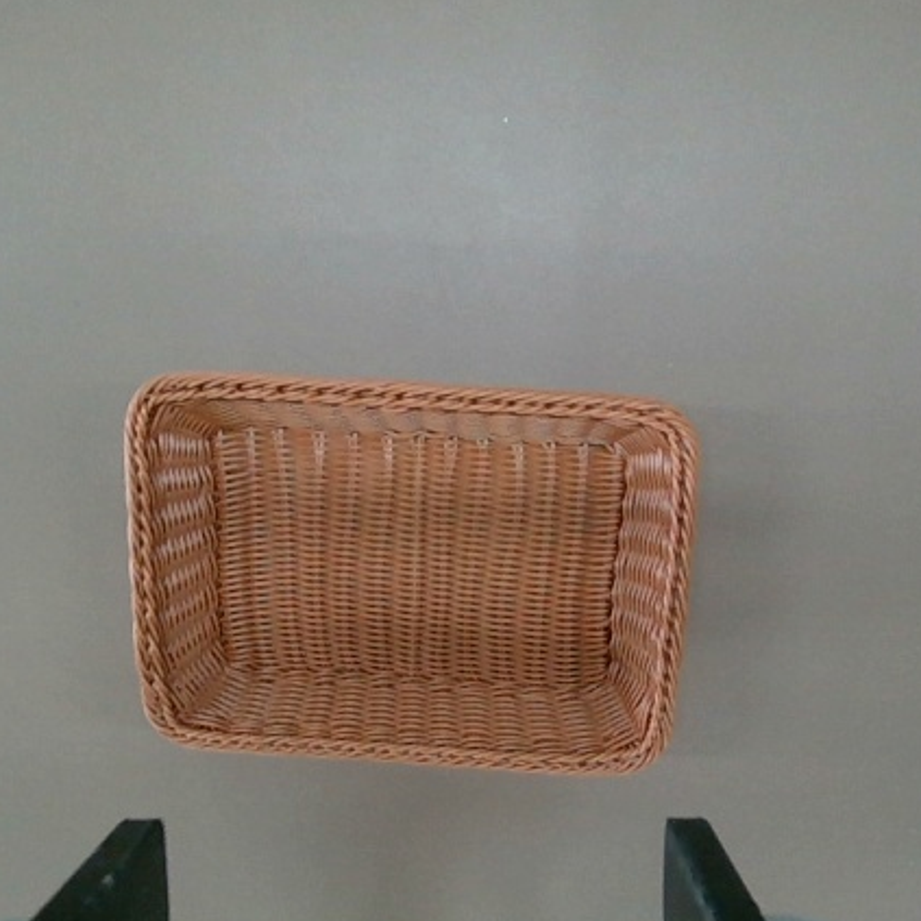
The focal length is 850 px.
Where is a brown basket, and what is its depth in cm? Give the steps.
Location: (412, 573)
Edges: (131, 554), (687, 590)
Size in pixels = sqrt((687 - 131)^2 + (590 - 554)^2) = 557 px
Real size ≈ 34.4 cm
Distance = focal length * real size / size in pixels = 850 * 34.4 / 557 = 52.5 cm
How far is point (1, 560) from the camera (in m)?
0.593
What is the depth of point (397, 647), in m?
0.590
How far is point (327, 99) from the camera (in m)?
0.518
